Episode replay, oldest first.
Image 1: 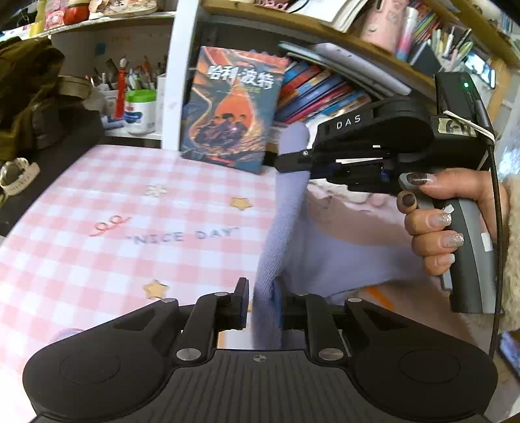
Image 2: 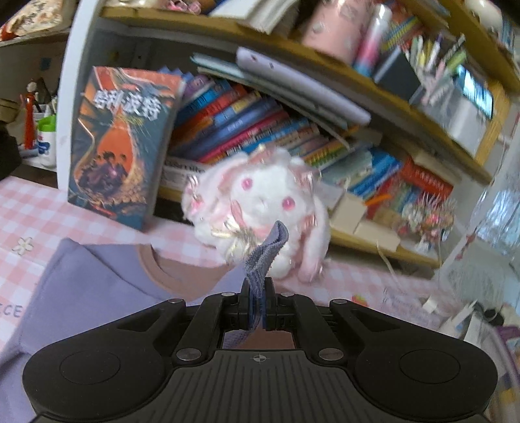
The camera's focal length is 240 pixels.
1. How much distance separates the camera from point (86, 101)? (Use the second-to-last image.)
approx. 42.6 cm
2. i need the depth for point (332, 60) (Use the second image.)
approx. 27.7 cm
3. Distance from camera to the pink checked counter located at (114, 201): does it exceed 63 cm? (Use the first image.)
no
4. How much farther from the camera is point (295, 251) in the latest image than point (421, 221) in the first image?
19.1 cm
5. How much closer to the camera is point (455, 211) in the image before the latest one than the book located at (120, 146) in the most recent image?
15.5 cm
